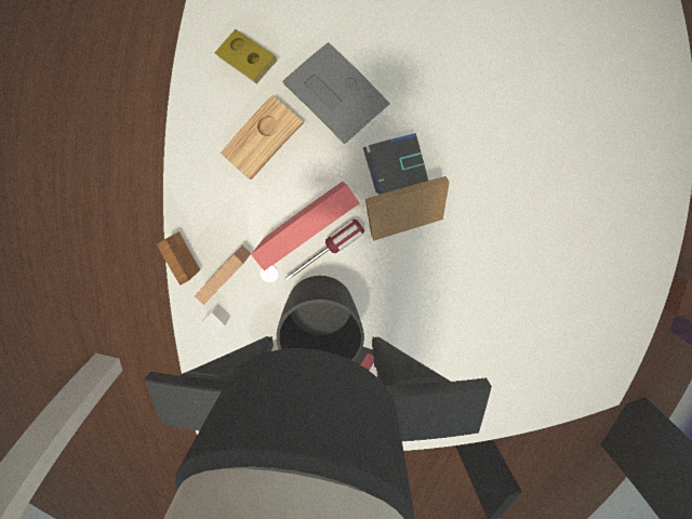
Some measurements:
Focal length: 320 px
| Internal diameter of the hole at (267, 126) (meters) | 0.024 meters |
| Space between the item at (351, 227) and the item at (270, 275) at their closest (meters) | 0.013 meters |
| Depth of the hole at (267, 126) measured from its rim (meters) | 0.011 meters |
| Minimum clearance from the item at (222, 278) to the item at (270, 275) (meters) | 0.023 meters |
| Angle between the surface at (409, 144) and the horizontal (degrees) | 0 deg |
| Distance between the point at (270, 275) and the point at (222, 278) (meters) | 0.067 meters |
